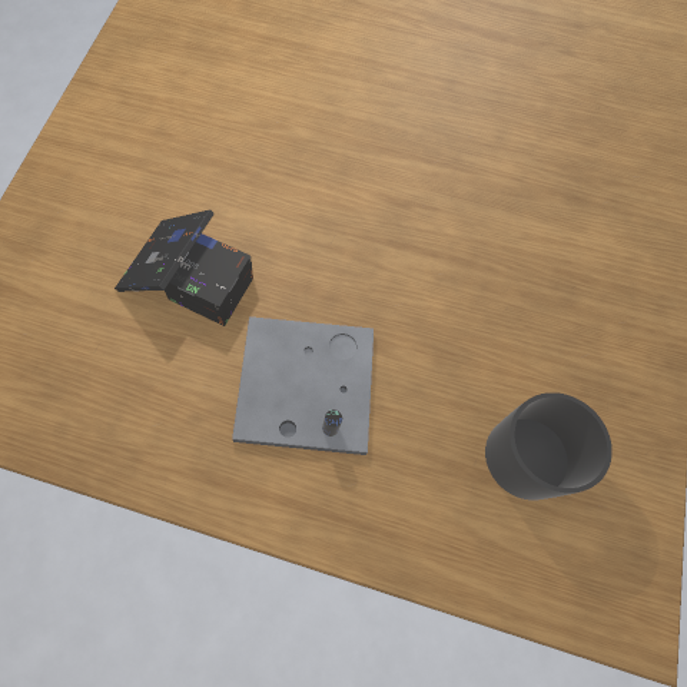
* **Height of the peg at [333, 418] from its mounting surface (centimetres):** 4
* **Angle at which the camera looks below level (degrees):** 68
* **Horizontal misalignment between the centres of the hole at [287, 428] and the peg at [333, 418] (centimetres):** 4
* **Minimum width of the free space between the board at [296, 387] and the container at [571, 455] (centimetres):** 11
